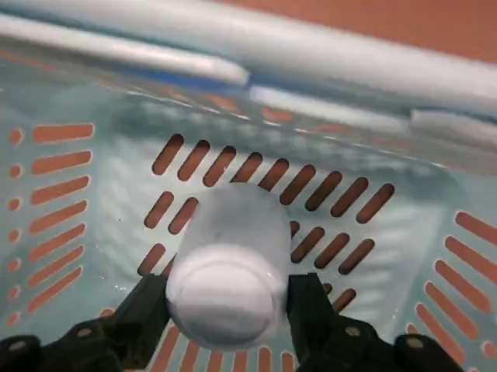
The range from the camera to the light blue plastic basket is 20.6 centimeters.
